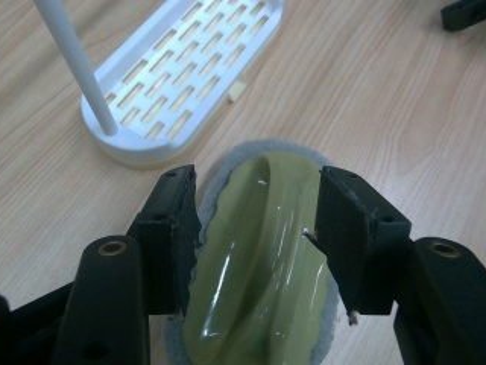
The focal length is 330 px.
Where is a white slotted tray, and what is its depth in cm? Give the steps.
Position in the image: (167, 75)
Endpoints: (139, 29), (221, 99)
Apparent size = √((221 − 139)² + (99 − 29)²) = 108 px
Actual size ≈ 6.8 cm
Depth = focal length × actual size / apparent size = 330 × 6.8 / 108 = 20.8 cm
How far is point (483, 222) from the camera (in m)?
0.20
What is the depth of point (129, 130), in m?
0.18
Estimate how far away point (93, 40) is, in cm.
23.0
